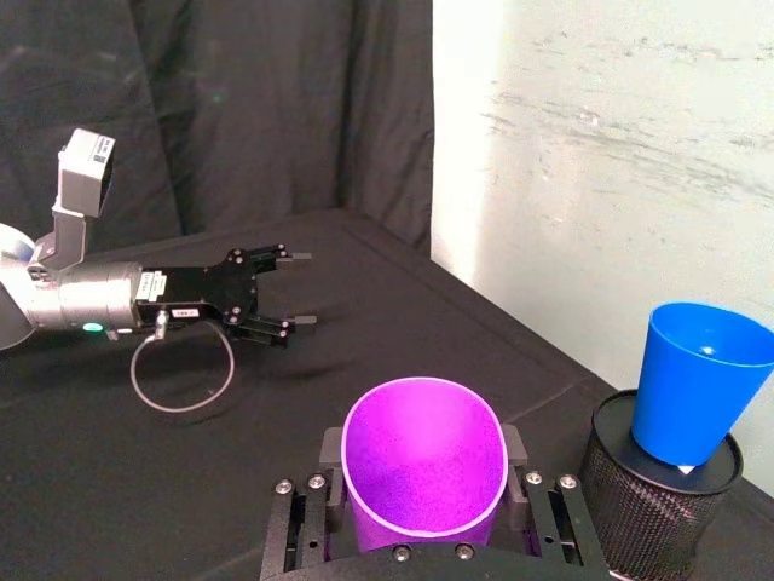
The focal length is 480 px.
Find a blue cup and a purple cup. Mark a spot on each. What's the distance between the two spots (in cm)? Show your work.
Blue cup: pixel (708, 362), depth ≈ 23.5 cm
Purple cup: pixel (423, 442), depth ≈ 17.4 cm
Gap in the image plane ≈ 14.8 cm
Depth gap = 23.5 - 17.4 = 6.1 cm
Distance = sqrt(gap in the image plane^2 + depth gap^2) = sqrt(14.8^2 + 6.1^2) = 16.0 cm
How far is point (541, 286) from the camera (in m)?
0.937
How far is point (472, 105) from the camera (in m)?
0.992
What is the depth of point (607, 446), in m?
0.290
